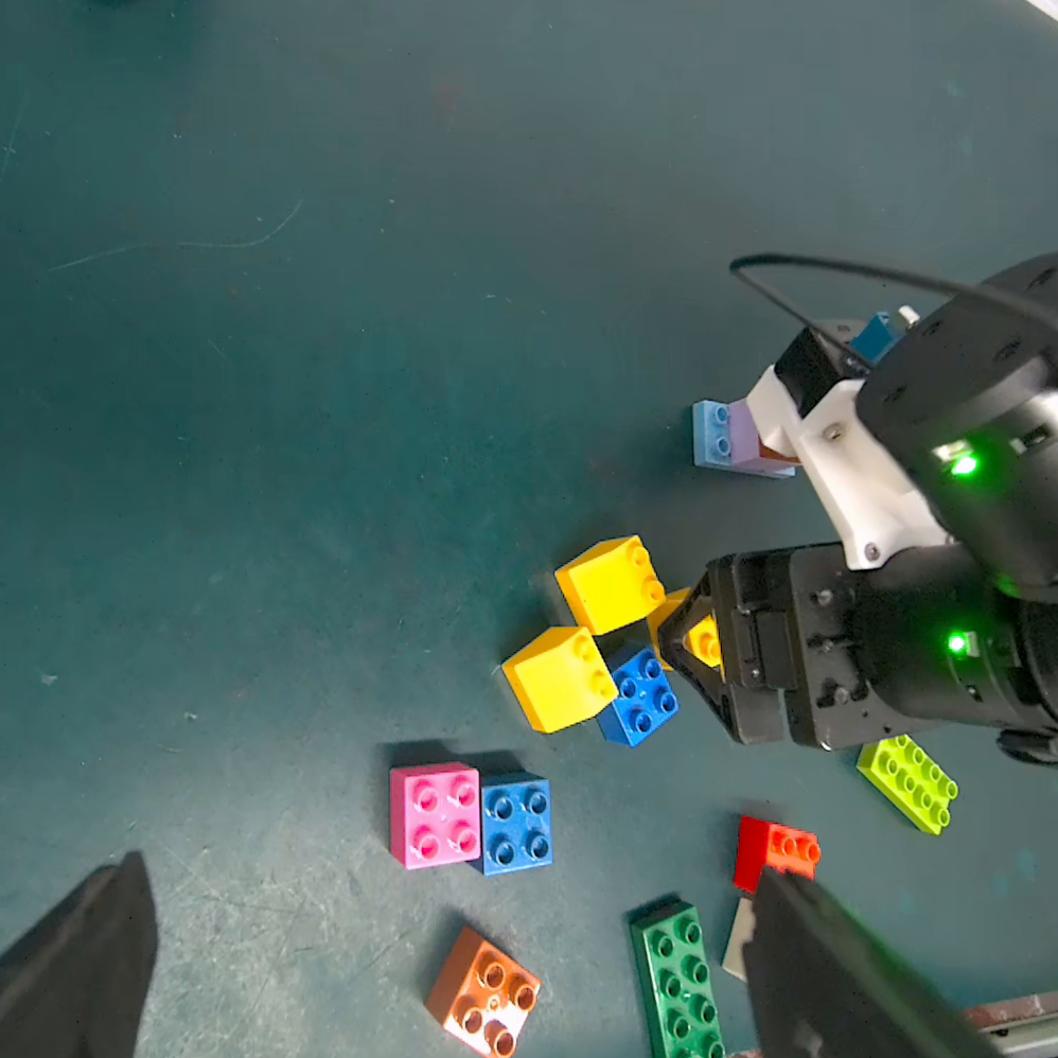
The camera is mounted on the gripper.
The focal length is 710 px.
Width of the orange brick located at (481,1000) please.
0.037 m.
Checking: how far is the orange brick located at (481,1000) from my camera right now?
0.272 m.
